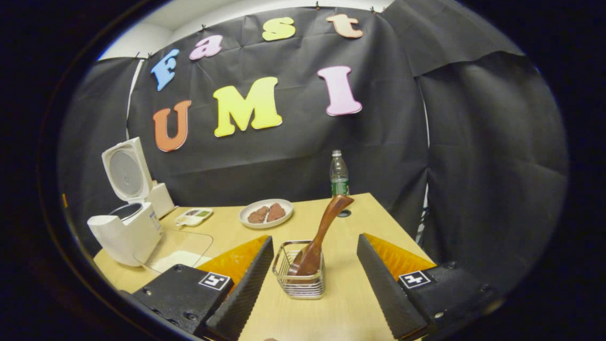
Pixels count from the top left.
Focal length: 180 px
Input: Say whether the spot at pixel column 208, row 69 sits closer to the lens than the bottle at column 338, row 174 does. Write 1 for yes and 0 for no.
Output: 0
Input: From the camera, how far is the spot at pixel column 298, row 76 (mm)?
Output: 741 mm.
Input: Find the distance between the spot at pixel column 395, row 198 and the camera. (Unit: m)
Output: 0.806 m.
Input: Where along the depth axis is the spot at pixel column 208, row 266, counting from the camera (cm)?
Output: 8.4 cm.
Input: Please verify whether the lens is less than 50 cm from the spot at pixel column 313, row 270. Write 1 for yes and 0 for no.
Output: 1
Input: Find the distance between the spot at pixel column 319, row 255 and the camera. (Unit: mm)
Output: 249 mm.
